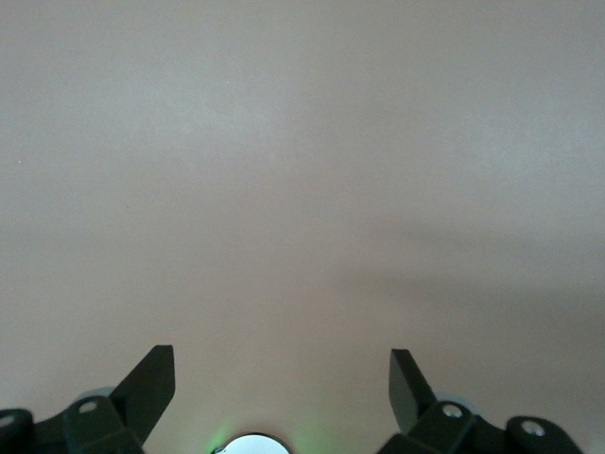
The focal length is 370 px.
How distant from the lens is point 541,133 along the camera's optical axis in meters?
0.587

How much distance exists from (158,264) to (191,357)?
184 millimetres

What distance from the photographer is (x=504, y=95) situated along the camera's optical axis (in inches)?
22.81

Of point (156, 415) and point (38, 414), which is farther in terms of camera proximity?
point (38, 414)

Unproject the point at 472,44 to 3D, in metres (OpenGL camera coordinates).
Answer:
(0.261, 0.291, -0.569)

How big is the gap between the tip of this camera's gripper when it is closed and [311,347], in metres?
0.523

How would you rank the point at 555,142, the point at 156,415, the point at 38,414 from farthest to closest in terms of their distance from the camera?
the point at 38,414 → the point at 555,142 → the point at 156,415

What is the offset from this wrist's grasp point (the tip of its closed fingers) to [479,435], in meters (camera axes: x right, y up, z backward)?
(0.059, 0.006, 0.064)

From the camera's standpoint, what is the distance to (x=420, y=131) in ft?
1.949

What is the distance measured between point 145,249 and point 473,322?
594mm

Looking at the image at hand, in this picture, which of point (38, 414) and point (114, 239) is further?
point (38, 414)

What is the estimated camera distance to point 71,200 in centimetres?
63.4

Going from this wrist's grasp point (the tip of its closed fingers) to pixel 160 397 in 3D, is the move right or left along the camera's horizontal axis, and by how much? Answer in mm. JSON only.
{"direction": "left", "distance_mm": 44}

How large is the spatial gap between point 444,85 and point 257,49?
0.304 metres

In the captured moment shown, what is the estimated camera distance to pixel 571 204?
23.78 inches

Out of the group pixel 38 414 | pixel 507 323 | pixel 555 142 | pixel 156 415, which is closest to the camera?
pixel 156 415

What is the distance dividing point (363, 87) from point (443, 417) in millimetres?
562

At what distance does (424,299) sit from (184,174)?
0.467 metres

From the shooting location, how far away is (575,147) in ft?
1.931

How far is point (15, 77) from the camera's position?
602 mm

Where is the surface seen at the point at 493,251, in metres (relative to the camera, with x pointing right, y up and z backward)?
(0.322, -0.034, -0.622)

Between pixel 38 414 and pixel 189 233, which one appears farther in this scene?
pixel 38 414

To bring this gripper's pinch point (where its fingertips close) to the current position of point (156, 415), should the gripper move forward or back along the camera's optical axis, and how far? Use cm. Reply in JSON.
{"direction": "back", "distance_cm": 3.2}

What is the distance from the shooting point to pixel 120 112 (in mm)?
605

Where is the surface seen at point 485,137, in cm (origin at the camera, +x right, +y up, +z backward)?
(29.2, 15.2, -59.2)

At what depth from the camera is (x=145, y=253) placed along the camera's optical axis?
0.646m

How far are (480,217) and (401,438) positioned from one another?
59.8 cm
